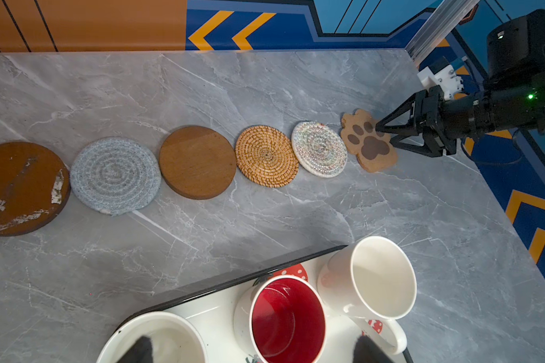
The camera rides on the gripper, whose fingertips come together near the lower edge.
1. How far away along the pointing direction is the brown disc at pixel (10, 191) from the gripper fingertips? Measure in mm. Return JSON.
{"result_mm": 221}
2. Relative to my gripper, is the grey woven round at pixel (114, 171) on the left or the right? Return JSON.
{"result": "left"}
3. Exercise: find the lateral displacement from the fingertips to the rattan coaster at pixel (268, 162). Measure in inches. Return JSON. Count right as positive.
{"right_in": 1.0}
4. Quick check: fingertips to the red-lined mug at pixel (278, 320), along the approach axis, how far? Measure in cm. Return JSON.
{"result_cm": 17.5}
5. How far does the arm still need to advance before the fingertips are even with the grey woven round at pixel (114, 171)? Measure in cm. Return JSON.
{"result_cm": 27.2}
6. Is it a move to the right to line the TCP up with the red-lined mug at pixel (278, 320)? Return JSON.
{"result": true}
